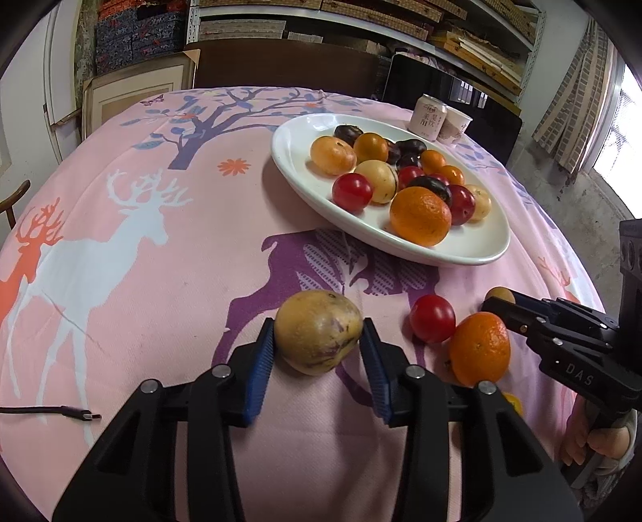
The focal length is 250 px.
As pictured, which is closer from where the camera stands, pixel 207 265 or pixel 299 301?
pixel 299 301

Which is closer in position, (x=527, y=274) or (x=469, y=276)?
(x=469, y=276)

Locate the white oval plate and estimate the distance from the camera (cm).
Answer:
(478,251), 19.0 cm

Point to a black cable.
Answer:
(52, 412)

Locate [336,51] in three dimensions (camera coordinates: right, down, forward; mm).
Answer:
(84, -950, 799)

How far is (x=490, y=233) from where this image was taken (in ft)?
0.662

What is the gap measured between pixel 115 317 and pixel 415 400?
6.14 inches

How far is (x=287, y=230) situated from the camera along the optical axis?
0.178 meters

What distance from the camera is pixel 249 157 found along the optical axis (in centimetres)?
23.4

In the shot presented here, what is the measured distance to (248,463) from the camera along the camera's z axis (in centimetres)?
8.2

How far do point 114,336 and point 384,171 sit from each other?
0.730ft

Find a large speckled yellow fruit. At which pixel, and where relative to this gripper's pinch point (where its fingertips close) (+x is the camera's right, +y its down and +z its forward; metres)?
[319,333], offset (0.001, -0.008, -0.036)

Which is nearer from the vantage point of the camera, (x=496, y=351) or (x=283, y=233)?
(x=496, y=351)

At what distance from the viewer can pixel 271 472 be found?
0.081 metres

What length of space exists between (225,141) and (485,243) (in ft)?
0.989

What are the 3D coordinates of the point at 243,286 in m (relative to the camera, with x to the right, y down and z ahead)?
(-0.044, 0.013, 0.143)

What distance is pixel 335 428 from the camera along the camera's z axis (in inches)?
3.96

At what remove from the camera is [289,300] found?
0.361 feet

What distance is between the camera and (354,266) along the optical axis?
0.168m

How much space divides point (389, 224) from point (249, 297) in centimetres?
12.2
